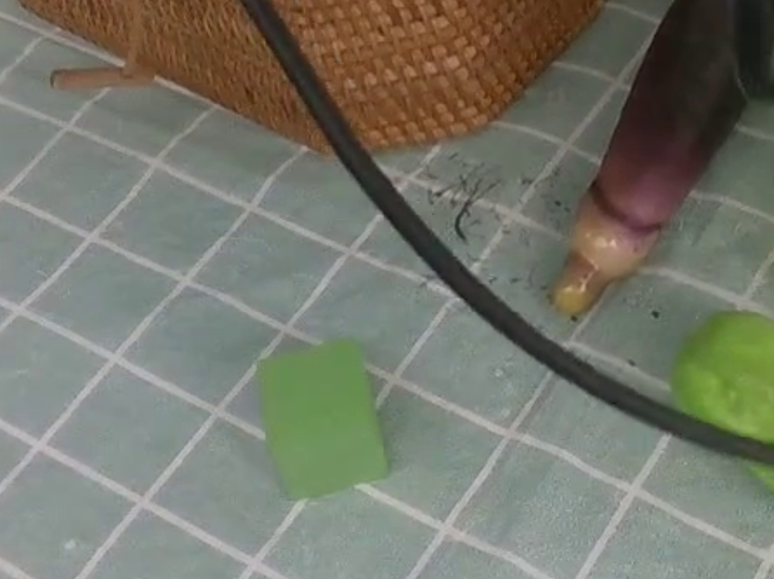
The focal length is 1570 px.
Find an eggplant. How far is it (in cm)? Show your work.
Location: (688, 101)
Edges: (617, 126), (708, 164)
Size in the image = √((708 - 617)² + (164 - 126)²) = 99 px
Real size ≈ 3.6 cm
Distance = focal length × real size / size in the image = 1570 × 3.6 / 99 = 57.1 cm
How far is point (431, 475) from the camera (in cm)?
52.2
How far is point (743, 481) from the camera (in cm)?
50.6
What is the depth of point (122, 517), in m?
0.53
